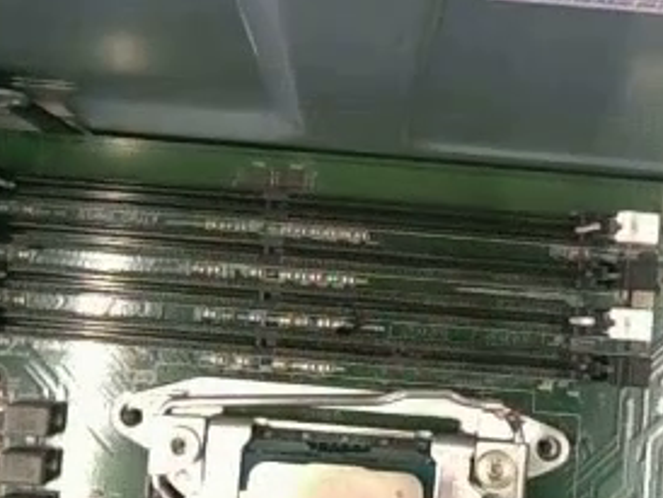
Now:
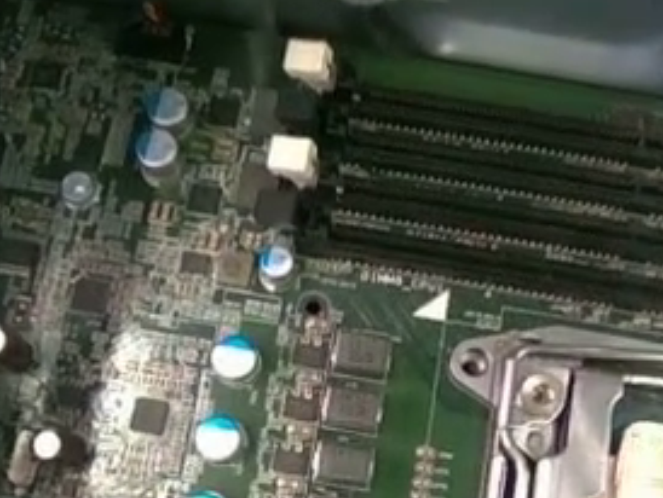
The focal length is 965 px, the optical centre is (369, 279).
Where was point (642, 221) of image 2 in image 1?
[275, 277]
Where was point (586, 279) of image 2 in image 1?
[228, 332]
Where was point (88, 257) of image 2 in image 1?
out of view
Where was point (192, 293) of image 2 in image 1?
out of view
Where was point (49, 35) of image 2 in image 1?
out of view
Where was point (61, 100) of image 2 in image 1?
out of view
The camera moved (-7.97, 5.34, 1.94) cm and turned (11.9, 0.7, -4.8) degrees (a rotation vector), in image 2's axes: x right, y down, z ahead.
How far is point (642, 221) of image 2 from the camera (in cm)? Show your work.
In image 1: (275, 277)
Lens distortion: small
Corrected for the turn = (275, 277) rotated by (-11.9, -0.7, 4.8) degrees = (253, 472)
Shift in x = 253 − 642 = -389 px
Pixels from centre = 253 − 369 = -116 px
Depth = (focal length × move right − pixels from centre × move ahead) / shift = (965 × (-7.97) − (-116) × 1.94) / (-389) = (-7691.05 − (-225.04)) / (-389) = -7466.01 / (-389) = 19.2 cm
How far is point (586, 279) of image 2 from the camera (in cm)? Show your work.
In image 1: (228, 332)
Lens distortion: small
Corrected for the turn = (228, 332) rotated by (-11.9, -0.7, 4.8) degrees = (198, 525)
Shift in x = 198 − 586 = -388 px
Pixels from centre = 198 − 369 = -171 px
Depth = (focal length × move right − pixels from centre × move ahead) / shift = (965 × (-7.97) − (-171) × 1.94) / (-388) = (-7691.05 − (-331.74)) / (-388) = -7359.31 / (-388) = 19.0 cm
